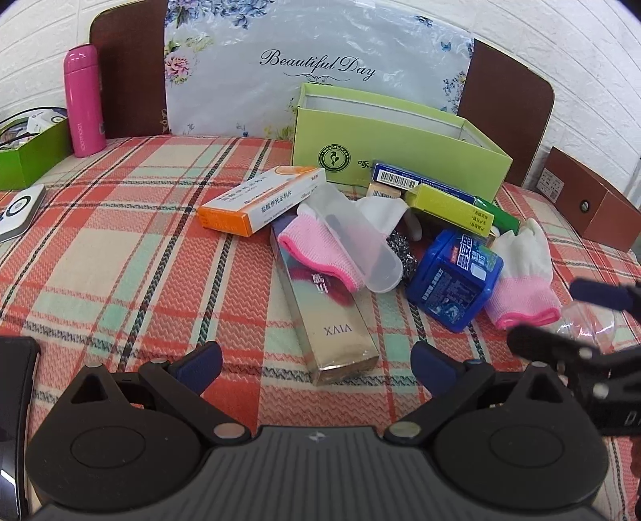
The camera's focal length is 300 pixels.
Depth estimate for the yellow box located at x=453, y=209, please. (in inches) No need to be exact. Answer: It's about 8 inches away.
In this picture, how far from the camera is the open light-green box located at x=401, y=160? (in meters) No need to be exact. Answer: Estimated at 0.32 meters.
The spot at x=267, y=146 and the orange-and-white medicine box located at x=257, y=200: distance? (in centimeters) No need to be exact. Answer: Somewhere around 20 centimeters.
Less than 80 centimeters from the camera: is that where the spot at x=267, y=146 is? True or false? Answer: true
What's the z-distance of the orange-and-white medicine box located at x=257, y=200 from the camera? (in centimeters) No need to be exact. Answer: That's 24 centimeters.
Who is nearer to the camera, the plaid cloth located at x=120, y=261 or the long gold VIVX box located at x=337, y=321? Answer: It looks like the long gold VIVX box is nearer.
